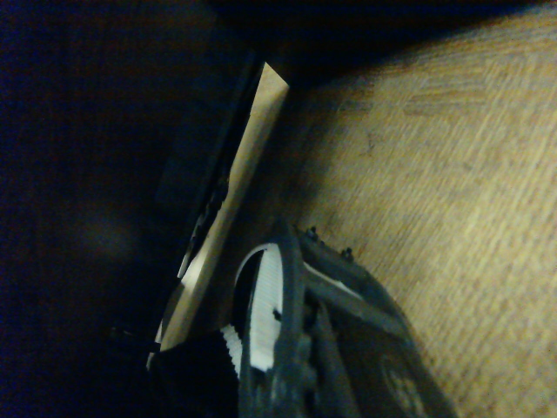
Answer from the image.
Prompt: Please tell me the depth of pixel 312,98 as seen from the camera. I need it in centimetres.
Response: 20 cm.

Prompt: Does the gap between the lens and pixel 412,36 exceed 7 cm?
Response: Yes.

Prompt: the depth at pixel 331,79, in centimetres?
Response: 18 cm.

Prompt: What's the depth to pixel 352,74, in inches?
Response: 6 in.

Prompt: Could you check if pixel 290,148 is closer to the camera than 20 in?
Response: Yes.

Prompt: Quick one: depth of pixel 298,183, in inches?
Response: 7 in.

